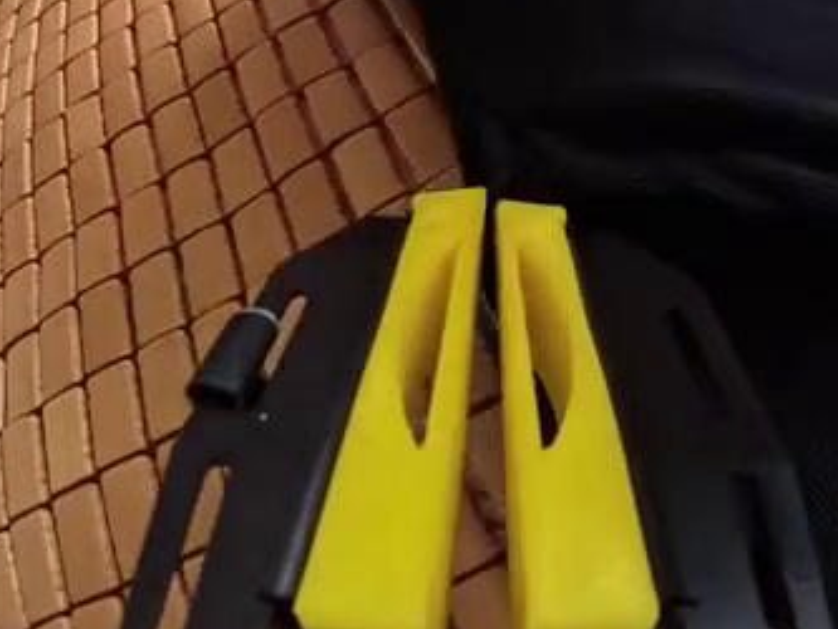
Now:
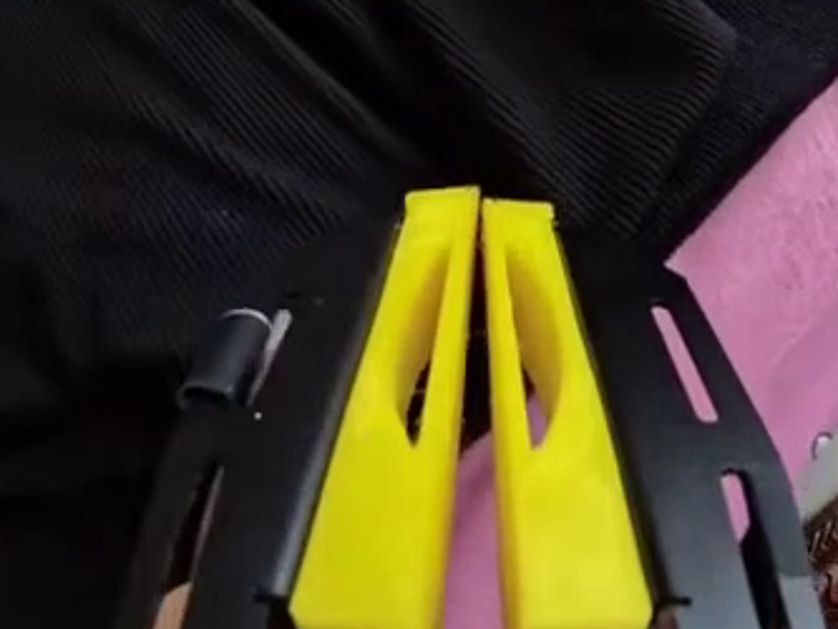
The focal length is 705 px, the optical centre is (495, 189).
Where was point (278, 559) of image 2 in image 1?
on the gripper
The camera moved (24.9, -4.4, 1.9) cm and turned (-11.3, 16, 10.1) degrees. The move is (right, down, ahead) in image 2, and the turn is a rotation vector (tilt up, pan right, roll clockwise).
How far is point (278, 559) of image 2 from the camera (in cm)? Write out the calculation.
Match in image 1: it moves with the camera, so can't triangulate
Estimated depth ~ 6.3 cm
